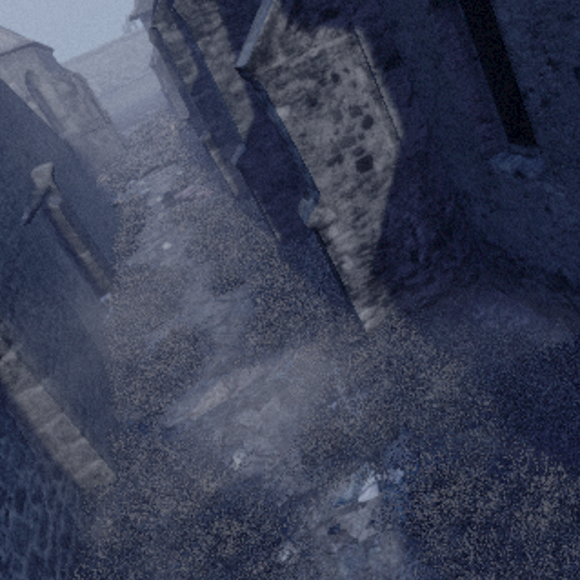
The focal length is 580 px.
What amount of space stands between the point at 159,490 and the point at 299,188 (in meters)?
5.84

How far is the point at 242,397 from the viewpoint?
8.31m

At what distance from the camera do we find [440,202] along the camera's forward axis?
702 cm

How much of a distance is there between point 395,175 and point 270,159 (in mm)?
4329

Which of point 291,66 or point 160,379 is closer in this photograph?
point 291,66

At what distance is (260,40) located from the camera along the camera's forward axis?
232 inches

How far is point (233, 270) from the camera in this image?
458 inches

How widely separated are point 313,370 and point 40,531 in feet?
10.7

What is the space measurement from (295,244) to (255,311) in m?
1.80

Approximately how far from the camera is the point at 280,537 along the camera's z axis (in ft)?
19.4

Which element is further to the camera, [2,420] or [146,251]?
[146,251]

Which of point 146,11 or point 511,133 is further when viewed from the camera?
point 146,11

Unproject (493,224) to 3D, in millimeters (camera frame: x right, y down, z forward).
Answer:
(2389, -768, 6480)

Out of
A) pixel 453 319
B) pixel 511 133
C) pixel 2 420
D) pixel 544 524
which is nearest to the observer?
pixel 544 524

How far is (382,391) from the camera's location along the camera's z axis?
6671 mm

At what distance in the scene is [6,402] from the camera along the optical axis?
727cm

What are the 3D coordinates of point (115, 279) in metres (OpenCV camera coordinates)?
(-4.02, -0.38, 14.68)

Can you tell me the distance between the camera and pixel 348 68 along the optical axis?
6230 millimetres

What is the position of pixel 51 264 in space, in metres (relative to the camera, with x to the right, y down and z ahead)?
(-4.15, -0.55, 11.19)

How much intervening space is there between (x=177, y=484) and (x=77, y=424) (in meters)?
1.49

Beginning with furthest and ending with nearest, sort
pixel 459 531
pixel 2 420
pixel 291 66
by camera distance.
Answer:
pixel 2 420
pixel 291 66
pixel 459 531

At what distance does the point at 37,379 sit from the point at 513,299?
18.8ft

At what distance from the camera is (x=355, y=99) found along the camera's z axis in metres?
6.37
